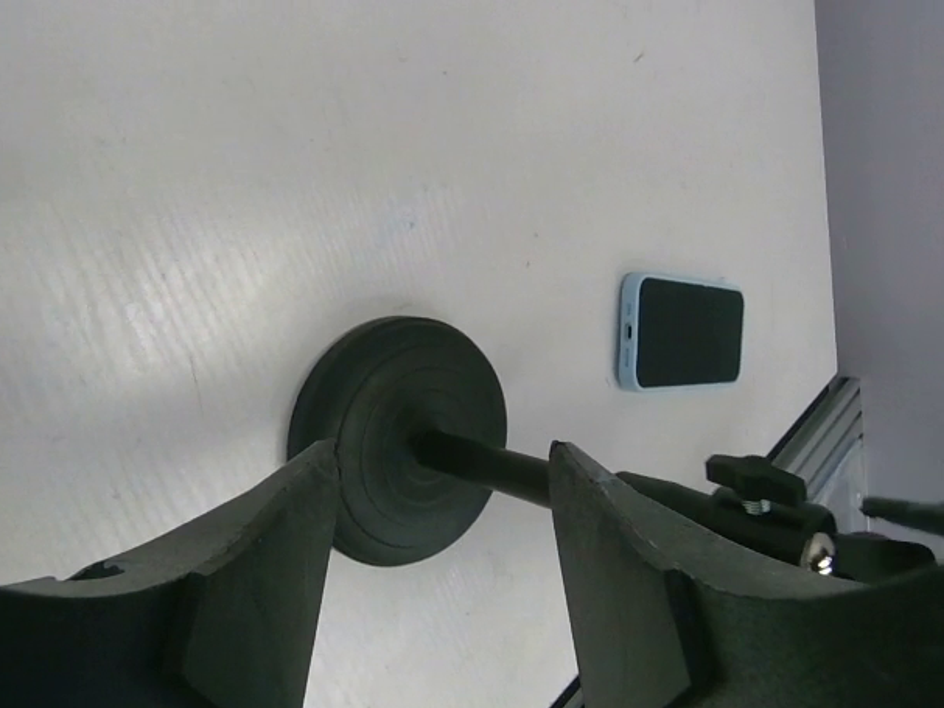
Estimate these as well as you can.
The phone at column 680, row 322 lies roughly 30.4 cm from the fingertips.
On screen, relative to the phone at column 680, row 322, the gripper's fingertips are lower.
